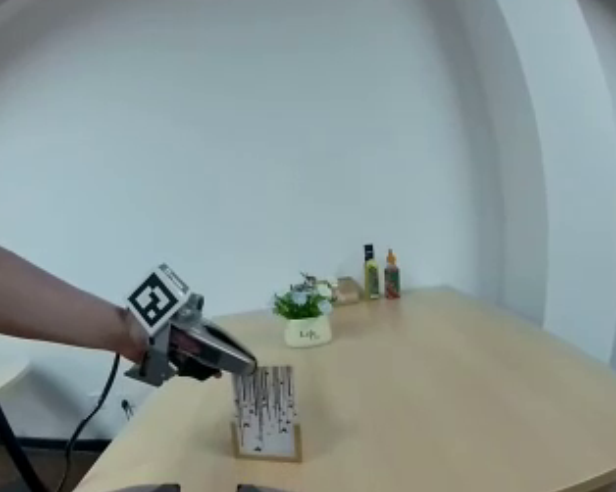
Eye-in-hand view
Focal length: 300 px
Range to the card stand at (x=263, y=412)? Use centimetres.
35.3 centimetres.
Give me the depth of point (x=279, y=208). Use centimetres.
115.7 centimetres.
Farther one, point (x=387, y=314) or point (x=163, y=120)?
Point (x=163, y=120).
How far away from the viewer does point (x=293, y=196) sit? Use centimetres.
116.0 centimetres.
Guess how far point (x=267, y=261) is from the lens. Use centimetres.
116.0 centimetres.
